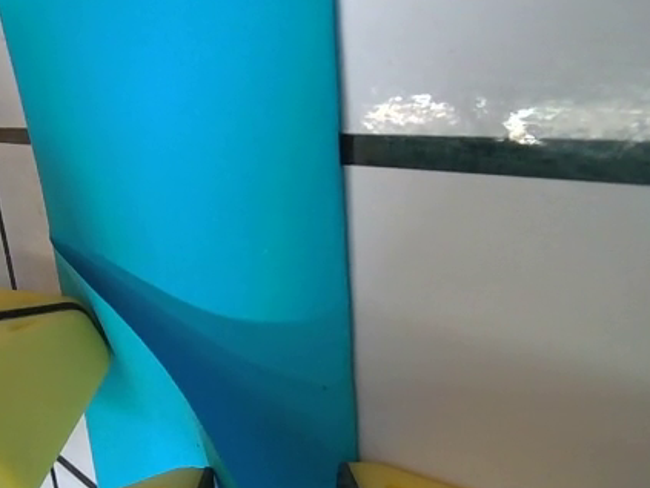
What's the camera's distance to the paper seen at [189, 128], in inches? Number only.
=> 3.7
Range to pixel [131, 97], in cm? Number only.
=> 10.3
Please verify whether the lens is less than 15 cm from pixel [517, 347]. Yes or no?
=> Yes.
